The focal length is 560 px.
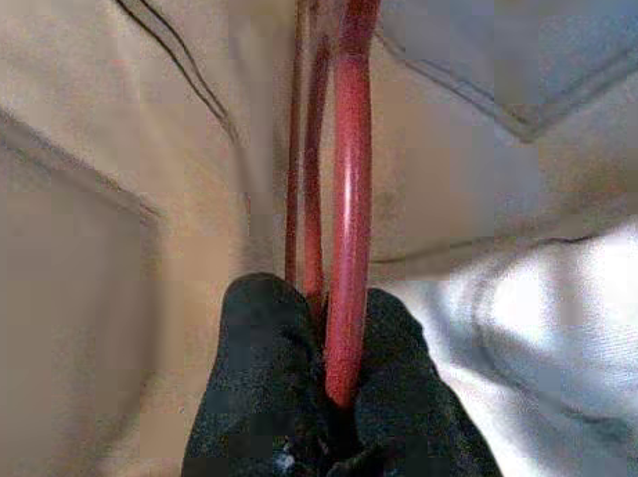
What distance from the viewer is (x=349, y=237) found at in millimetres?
64

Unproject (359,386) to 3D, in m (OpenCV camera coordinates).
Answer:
(0.005, 0.018, 0.067)

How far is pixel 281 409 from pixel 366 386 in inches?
0.45

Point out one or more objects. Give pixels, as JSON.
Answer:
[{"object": "red hanger", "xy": [345, 203]}]

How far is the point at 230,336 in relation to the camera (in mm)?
73

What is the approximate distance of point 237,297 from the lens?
0.082m

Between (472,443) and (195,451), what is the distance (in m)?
0.032

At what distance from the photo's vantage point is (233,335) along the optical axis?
0.240ft

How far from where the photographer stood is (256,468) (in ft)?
0.183

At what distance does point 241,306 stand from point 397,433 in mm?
29

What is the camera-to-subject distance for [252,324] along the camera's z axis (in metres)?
0.074

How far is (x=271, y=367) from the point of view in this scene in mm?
65

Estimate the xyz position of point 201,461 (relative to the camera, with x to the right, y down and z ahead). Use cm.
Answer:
(-1.3, 2.5, 6.0)

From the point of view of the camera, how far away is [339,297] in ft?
0.216
